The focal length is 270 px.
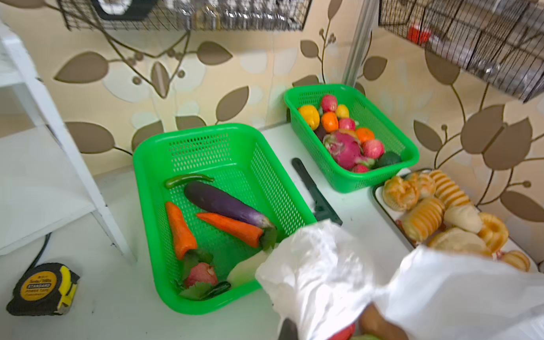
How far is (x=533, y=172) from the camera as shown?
1.784 feet

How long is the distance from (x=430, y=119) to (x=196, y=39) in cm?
64.3

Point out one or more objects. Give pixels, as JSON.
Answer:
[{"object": "brown potato", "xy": [384, 330]}]

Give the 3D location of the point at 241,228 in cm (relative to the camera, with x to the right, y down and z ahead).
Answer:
(-5.5, 10.7, 52.0)

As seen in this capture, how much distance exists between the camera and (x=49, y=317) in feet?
1.411

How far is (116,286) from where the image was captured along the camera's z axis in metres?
0.467

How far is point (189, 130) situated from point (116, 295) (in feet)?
1.054

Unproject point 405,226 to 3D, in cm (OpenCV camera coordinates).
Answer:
(30.9, 12.2, 57.1)

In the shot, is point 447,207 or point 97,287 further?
point 447,207

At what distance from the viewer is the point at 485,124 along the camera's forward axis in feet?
1.991

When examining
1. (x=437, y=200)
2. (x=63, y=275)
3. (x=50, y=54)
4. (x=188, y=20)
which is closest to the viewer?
(x=188, y=20)

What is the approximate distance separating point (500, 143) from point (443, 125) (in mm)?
145

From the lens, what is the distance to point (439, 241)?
52.8 cm

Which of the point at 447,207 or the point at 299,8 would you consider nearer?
the point at 299,8

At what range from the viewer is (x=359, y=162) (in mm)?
656

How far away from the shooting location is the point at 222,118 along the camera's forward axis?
2.457 ft

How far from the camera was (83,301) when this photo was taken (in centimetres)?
44.9

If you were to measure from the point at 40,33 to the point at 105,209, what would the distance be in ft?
0.967
